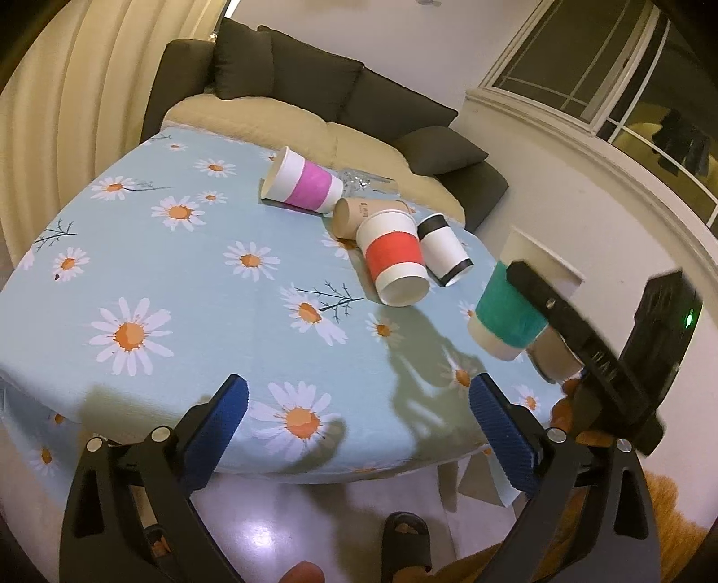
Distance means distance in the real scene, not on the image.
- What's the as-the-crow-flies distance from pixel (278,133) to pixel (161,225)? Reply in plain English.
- About 65.5 cm.
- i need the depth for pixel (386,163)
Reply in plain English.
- The depth is 89.8 cm.
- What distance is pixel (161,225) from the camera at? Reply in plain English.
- Maybe 21.3 cm.
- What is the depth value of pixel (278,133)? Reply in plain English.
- Somewhere near 70.2 cm.
